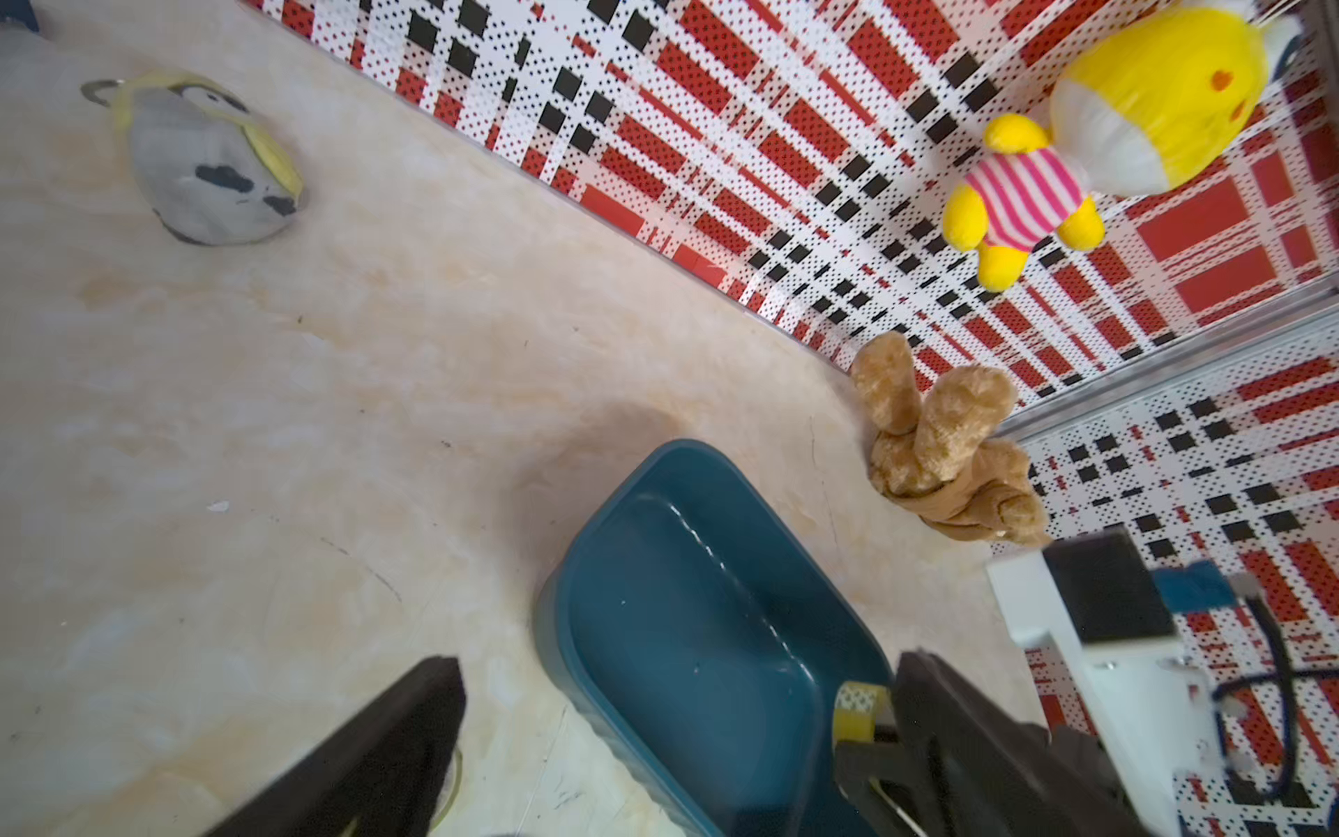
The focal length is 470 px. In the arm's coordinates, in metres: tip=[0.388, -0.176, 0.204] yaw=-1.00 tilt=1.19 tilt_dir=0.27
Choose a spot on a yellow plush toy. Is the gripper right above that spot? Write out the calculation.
Yellow plush toy: pixel (1160, 87)
Where the gripper would land: (437, 731)
Error right in the picture ≈ 0.267 m
Error up in the picture ≈ 0.320 m
Picture right, in the arm's axes = (cos(yaw), sin(yaw)) = (cos(-1.00), sin(-1.00)) = (0.540, -0.841)
Picture up, in the arm's axes = (-sin(yaw), cos(yaw)) = (0.841, 0.540)
Move = error right * picture right + error up * picture up = 0.267 * (0.540, -0.841) + 0.320 * (0.841, 0.540) = (0.413, -0.052) m
New position = tip + move = (0.388, -0.176) + (0.413, -0.052) = (0.801, -0.228) m
Length of the move = sqrt(0.413^2 + (-0.052)^2) = 0.416 m
Lined up (within 0.02 m)? 0.416 >= 0.02, so no
